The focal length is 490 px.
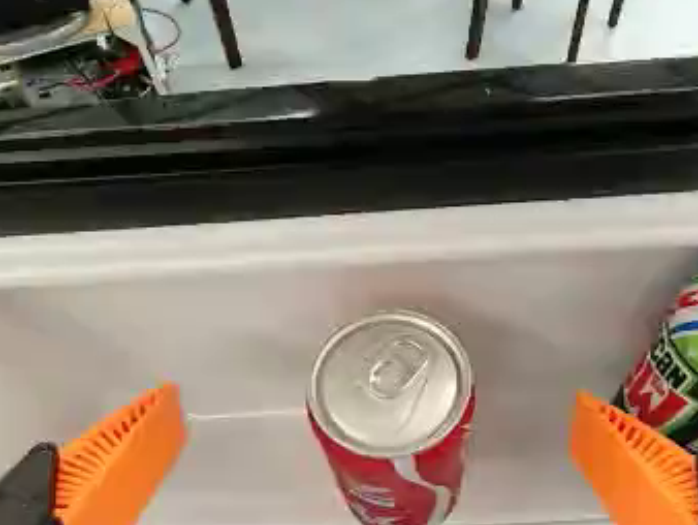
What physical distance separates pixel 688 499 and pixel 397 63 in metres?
1.84

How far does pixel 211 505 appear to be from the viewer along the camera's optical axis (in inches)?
8.85

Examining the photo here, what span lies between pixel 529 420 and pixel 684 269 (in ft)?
0.34

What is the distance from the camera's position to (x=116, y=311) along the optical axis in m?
0.20

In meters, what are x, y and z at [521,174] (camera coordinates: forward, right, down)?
(0.137, 0.049, -0.025)

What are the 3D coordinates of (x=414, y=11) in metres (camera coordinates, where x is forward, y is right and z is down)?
(2.058, 0.274, -1.020)

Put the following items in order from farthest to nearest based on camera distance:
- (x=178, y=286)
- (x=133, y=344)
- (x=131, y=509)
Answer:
(x=133, y=344), (x=178, y=286), (x=131, y=509)

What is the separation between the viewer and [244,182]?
0.14m

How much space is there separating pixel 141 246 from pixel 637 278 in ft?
0.55

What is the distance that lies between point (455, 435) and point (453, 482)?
1.74 inches

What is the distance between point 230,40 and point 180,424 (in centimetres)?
185.0

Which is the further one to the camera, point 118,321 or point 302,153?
point 118,321

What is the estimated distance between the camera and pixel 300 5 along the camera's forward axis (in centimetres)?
221.4

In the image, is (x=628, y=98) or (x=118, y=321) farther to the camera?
(x=118, y=321)

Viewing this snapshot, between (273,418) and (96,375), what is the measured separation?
0.275 ft

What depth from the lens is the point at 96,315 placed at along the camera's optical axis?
0.20 metres

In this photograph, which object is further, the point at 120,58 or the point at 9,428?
the point at 120,58

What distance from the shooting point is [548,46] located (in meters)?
1.75

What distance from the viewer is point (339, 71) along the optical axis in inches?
70.55

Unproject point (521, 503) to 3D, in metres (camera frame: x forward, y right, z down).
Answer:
(0.203, 0.075, 0.105)

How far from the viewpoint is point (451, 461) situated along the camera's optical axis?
162 millimetres

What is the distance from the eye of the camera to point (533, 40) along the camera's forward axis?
1.79 metres

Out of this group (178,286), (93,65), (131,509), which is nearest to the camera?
(131,509)
